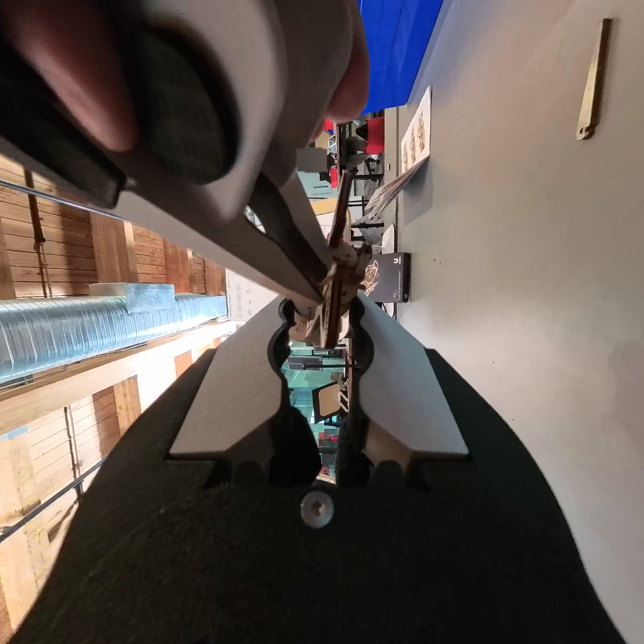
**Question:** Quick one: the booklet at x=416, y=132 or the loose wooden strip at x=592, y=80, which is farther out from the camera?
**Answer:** The booklet.

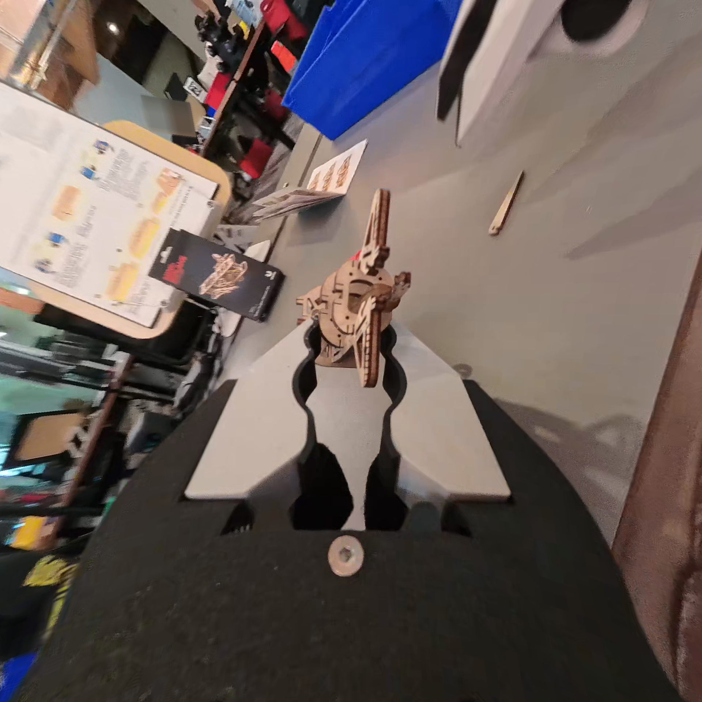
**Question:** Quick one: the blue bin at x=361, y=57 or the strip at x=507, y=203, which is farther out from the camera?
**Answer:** The blue bin.

